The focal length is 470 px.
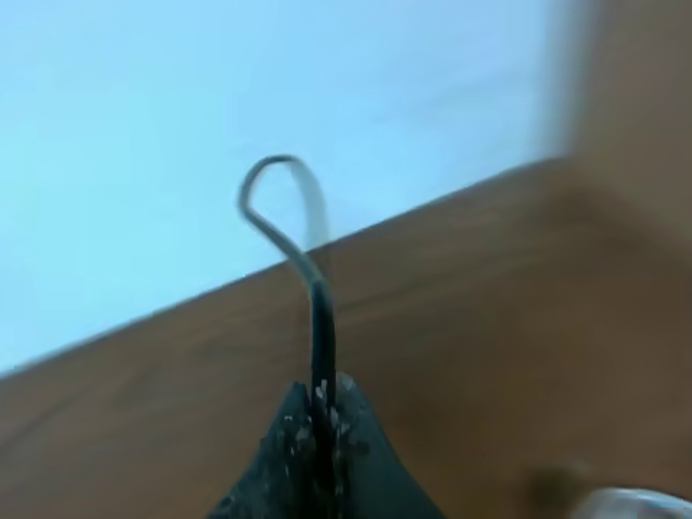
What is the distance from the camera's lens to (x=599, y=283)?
45.8 cm

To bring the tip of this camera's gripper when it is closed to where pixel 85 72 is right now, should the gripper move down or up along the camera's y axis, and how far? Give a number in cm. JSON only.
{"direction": "up", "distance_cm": 18.1}

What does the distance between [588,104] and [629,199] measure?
11.8 cm

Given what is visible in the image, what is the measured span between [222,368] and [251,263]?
13.2cm

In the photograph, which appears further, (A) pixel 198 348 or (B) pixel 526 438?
(A) pixel 198 348

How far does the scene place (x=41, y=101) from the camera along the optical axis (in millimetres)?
349

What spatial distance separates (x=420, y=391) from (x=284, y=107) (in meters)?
0.281

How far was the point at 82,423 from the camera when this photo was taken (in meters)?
0.416

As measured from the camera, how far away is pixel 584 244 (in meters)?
0.495

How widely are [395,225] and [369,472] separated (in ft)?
1.637

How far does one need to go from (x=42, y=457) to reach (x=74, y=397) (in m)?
0.060

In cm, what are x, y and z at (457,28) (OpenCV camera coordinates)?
(10.4, -21.8, 44.6)

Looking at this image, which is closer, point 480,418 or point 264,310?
point 480,418

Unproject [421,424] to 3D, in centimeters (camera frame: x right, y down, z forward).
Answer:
(6.0, 13.3, 38.2)

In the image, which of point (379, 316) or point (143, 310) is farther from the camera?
point (143, 310)

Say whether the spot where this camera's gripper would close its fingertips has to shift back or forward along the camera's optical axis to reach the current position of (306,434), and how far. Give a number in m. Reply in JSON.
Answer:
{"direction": "back", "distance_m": 0.023}

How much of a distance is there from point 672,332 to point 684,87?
225 mm

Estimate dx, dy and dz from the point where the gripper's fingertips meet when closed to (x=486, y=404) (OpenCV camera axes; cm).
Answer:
(12.1, 8.3, 29.3)

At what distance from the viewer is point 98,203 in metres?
0.416

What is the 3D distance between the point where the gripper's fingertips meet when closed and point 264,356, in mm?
362

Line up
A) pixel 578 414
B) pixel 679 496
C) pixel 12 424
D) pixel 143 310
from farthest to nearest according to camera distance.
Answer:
pixel 143 310, pixel 12 424, pixel 578 414, pixel 679 496

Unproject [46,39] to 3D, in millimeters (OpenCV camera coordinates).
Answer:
(-221, -163, 327)

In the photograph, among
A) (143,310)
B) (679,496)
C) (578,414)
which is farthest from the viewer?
(143,310)

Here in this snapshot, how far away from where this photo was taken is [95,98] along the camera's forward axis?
36.3cm

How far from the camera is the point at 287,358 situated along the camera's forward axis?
0.442 metres

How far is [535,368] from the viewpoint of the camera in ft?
1.326

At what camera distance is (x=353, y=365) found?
427 millimetres
